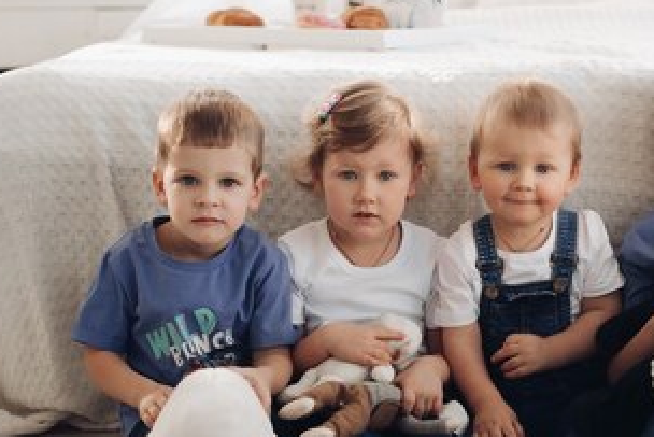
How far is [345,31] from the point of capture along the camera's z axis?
3035 millimetres

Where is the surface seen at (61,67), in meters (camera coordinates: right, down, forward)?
(-0.42, -0.24, 2.62)

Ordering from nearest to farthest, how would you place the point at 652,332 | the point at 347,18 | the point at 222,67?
the point at 652,332 < the point at 222,67 < the point at 347,18

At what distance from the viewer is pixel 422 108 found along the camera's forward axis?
2510mm

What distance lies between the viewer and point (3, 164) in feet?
8.23

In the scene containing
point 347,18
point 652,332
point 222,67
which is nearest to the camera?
point 652,332

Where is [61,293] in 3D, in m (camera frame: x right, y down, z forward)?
(-0.41, 0.12, 2.52)

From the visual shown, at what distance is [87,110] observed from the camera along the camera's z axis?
2529 mm

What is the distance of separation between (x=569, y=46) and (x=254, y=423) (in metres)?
1.20

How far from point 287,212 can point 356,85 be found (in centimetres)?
24

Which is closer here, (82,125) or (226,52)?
(82,125)

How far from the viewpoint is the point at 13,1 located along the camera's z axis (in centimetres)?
456

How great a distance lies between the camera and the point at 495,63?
2.63 meters

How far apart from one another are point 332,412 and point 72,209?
58 centimetres

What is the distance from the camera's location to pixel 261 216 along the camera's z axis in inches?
98.8

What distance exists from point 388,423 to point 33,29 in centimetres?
264

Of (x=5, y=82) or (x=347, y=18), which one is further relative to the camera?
(x=347, y=18)

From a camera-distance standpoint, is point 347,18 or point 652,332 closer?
point 652,332

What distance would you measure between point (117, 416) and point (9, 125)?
480mm

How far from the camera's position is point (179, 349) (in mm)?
2306

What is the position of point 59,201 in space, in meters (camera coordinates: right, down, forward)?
(-0.41, -0.03, 2.51)

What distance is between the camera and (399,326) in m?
2.32

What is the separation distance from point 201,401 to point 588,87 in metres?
0.88
